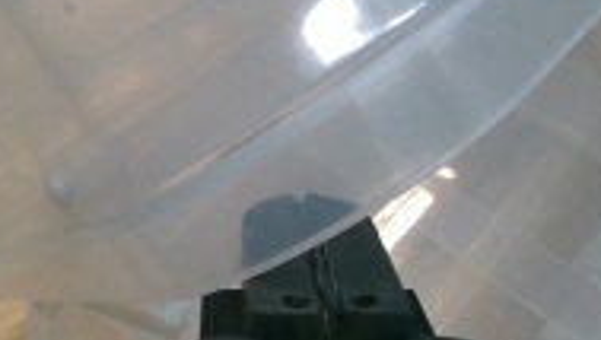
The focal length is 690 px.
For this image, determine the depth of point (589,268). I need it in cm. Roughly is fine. 37 cm.
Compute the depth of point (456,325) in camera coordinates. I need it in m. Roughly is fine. 0.34 m.
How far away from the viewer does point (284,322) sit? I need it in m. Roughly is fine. 0.08 m.
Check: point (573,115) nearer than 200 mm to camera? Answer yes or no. No.
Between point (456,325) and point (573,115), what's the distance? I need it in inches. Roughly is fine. 7 in.
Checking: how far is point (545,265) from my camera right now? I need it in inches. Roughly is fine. 15 in.
